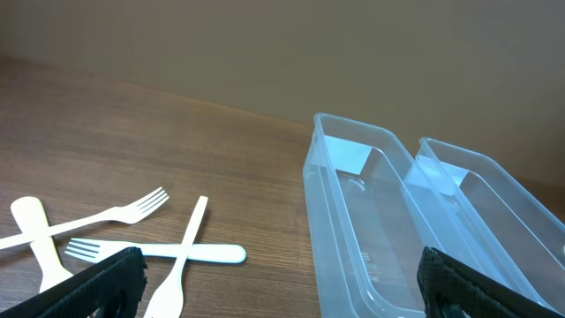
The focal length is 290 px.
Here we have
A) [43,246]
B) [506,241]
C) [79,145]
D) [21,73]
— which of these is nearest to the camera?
[43,246]

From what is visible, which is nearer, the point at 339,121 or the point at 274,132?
the point at 339,121

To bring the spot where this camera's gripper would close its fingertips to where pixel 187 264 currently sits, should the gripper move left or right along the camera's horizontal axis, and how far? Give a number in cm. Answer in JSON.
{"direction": "left", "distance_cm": 9.2}

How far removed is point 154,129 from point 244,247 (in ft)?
0.856

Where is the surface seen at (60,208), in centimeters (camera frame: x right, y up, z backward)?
(-22.8, -4.9, -28.9)

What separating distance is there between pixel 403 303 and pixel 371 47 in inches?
17.22

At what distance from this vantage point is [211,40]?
53.0 cm

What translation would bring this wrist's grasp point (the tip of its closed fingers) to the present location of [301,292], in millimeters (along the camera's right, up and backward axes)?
(19, -98, -188)

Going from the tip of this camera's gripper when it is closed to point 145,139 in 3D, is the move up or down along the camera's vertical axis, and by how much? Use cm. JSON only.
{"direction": "up", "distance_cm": 6.4}

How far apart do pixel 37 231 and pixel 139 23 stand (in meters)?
0.404

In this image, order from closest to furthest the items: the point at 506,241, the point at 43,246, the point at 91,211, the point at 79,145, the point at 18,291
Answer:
the point at 18,291 < the point at 43,246 < the point at 91,211 < the point at 79,145 < the point at 506,241

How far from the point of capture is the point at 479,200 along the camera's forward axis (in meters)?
0.473

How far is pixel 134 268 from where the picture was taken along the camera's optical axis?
0.089 metres

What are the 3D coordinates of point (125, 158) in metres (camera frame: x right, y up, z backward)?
(-0.210, 0.001, -0.380)

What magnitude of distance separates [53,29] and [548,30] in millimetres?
909

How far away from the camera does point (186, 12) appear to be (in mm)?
503

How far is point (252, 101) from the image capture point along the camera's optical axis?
0.599m

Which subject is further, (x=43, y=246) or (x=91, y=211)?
(x=91, y=211)

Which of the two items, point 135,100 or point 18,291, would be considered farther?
point 135,100

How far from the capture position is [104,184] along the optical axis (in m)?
0.331

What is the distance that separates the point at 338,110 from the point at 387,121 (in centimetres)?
11.3

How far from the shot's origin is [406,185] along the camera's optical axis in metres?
0.386

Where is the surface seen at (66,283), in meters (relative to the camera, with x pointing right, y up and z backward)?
(-0.051, -0.029, -0.067)

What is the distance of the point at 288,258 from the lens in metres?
0.314

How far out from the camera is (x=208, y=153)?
0.441 m

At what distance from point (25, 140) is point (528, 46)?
32.96 inches

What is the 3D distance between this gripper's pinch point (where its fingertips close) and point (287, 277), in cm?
21.7
